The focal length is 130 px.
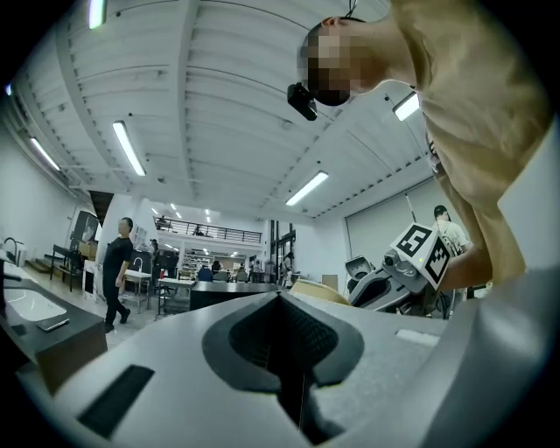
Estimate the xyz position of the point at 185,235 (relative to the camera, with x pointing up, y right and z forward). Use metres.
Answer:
(-0.389, -3.339, 4.115)

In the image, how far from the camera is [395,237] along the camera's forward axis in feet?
7.745

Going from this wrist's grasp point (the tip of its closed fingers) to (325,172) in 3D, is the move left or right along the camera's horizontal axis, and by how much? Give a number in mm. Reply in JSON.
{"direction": "right", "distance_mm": 742}

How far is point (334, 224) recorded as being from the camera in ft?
12.206

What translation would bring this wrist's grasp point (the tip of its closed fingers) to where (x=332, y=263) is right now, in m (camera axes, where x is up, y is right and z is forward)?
(-1.098, 1.558, 3.543)

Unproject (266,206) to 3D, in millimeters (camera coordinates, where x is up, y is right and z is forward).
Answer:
(505, -351, 3662)

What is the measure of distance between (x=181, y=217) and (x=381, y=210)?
6138 mm

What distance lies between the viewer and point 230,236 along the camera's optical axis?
14.535 ft

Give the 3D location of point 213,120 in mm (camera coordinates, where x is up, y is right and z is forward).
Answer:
(1385, -870, 1365)

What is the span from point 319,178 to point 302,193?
505 millimetres

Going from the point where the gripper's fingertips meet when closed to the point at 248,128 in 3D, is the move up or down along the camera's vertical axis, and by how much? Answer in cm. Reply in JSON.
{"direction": "up", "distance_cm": 137.5}

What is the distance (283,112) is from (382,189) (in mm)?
2637

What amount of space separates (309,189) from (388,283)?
91.69 inches

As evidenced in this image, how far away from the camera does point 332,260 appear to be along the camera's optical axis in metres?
3.636

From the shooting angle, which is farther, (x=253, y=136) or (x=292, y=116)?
(x=253, y=136)

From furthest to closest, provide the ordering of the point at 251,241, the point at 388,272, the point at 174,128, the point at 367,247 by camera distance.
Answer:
1. the point at 251,241
2. the point at 367,247
3. the point at 174,128
4. the point at 388,272

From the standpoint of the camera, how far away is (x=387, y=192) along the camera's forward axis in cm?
241.1

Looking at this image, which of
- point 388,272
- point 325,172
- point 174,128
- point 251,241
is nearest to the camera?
point 388,272

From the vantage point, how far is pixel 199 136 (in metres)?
1.570

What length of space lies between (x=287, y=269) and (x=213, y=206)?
292.7 centimetres

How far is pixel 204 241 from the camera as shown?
4.200 metres

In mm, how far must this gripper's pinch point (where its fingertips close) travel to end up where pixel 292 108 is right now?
1887

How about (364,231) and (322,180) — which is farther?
(364,231)

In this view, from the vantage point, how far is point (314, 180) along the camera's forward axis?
2.115 m

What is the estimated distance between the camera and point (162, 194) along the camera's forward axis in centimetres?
264.3

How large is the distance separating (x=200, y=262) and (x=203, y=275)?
1.266m
